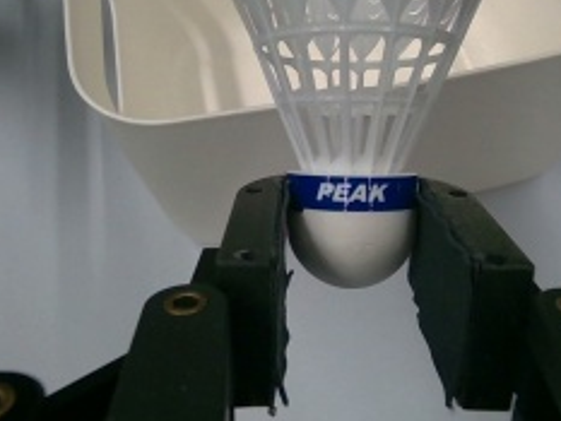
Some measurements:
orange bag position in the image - Not in view.
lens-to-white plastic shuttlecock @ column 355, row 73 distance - 87 mm.
